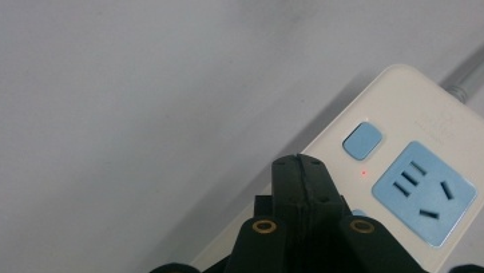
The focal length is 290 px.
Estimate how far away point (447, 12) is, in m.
0.195
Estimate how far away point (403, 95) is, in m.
0.137
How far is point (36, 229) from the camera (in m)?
0.136
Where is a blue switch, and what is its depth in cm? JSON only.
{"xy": [361, 141], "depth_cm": 12.8}
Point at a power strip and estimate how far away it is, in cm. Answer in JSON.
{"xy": [415, 157], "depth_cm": 12.6}
